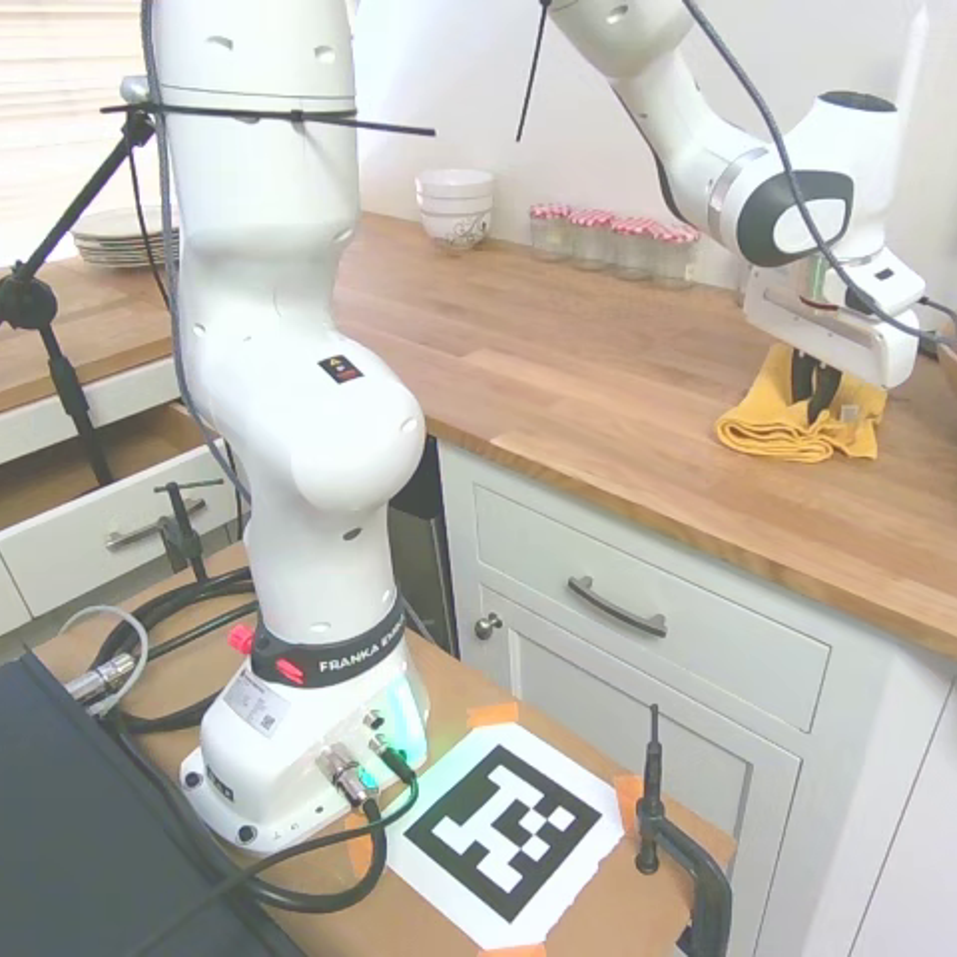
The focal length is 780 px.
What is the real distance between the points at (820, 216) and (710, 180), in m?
0.102
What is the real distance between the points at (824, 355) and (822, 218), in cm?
18.1
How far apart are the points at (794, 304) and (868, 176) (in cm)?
16.4
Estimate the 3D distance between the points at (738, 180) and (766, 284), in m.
0.188
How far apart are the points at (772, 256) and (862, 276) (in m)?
0.110
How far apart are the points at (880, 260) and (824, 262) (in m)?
0.055
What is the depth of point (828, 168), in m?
0.653
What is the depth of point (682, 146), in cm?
71.7
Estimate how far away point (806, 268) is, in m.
0.741
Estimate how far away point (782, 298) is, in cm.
82.3
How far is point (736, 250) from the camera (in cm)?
68.1
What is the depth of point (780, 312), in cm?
83.0
